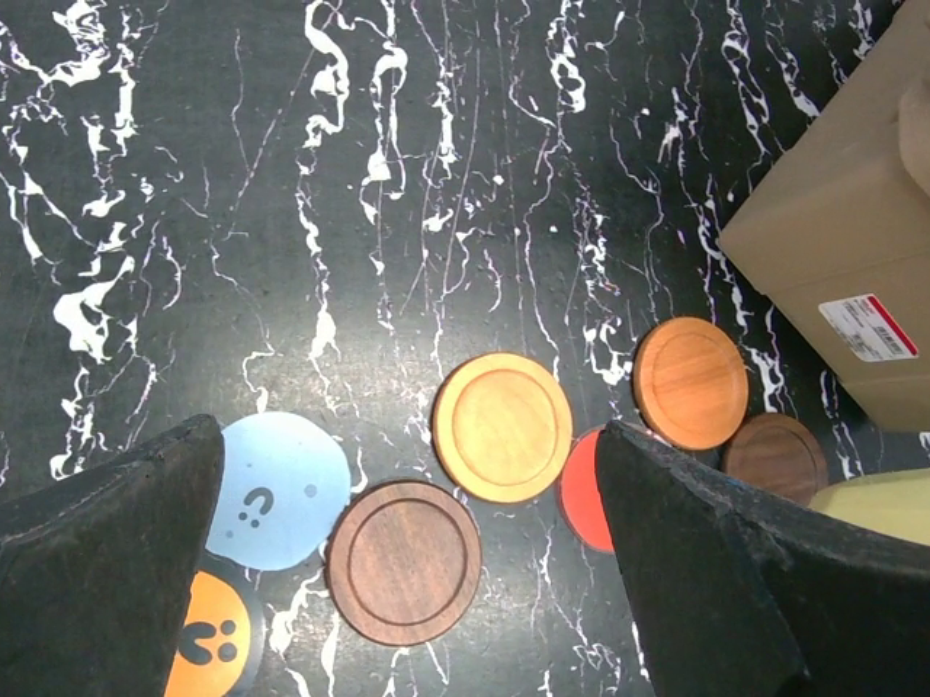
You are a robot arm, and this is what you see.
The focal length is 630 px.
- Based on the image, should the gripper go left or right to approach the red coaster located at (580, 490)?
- right
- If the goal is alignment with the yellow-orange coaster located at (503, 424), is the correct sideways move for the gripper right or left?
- right
